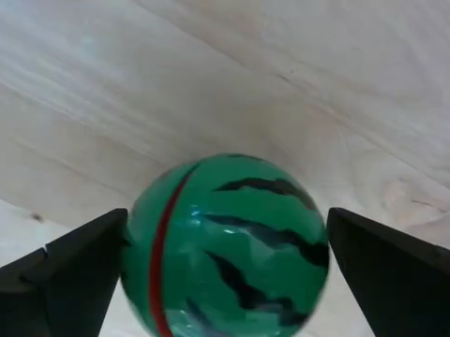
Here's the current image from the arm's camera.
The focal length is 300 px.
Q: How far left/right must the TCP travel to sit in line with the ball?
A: left by 0.4 centimeters
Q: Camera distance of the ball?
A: about 7.8 centimeters
